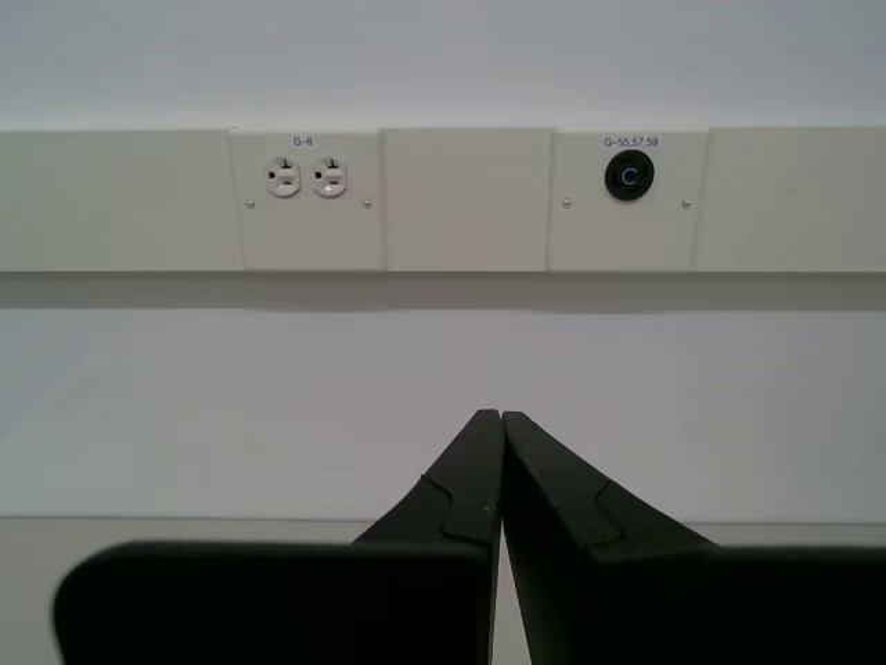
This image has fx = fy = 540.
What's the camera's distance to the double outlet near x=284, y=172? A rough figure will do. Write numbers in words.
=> thirty-nine centimetres
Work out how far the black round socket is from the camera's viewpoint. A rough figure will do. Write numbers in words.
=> thirty-nine centimetres
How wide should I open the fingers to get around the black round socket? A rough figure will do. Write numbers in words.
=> four centimetres
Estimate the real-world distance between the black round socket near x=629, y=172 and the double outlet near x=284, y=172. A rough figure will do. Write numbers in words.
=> twenty-five centimetres
